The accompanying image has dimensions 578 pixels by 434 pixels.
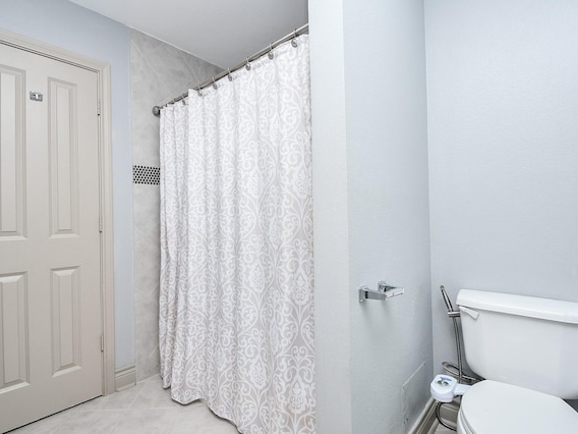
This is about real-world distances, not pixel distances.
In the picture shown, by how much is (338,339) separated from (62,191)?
5.90 feet

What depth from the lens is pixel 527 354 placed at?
113 cm

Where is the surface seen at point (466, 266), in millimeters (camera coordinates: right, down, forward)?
(920, 256, 1438)

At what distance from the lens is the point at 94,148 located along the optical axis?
6.05 feet

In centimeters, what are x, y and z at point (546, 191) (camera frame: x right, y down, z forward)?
(114, -11, 122)

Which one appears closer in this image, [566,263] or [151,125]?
[566,263]

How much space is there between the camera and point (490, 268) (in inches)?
53.8

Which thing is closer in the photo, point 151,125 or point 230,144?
point 230,144

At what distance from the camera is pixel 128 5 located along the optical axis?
1798mm

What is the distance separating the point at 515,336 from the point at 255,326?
1153 mm

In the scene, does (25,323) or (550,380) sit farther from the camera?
(25,323)

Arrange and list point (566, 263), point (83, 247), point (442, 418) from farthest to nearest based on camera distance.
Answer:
point (83, 247), point (442, 418), point (566, 263)

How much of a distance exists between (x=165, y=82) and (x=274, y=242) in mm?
1653

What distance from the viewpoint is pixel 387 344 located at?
45.7 inches

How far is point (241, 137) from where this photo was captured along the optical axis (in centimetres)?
151

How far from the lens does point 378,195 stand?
1119 mm

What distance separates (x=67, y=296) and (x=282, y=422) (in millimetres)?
1446

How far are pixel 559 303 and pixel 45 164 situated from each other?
2669mm

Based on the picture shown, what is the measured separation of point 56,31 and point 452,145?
2368 mm

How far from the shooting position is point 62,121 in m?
1.74

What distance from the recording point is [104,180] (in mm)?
1875

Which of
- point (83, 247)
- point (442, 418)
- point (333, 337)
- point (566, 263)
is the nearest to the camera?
point (333, 337)

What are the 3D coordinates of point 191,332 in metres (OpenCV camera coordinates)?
(-0.60, 0.71, 1.77)
